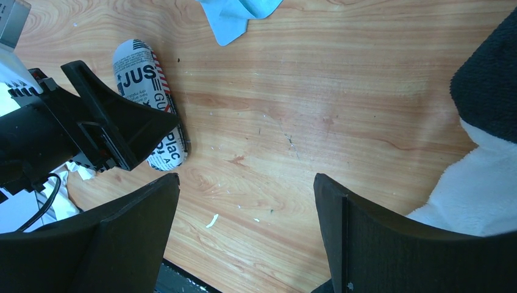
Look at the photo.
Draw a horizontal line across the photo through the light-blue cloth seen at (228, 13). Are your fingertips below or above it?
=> below
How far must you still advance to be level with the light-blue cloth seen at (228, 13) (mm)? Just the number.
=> 170
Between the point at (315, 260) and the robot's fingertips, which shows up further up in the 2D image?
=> the robot's fingertips
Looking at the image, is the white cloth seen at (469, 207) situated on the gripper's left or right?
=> right
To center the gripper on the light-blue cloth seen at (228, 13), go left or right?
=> left
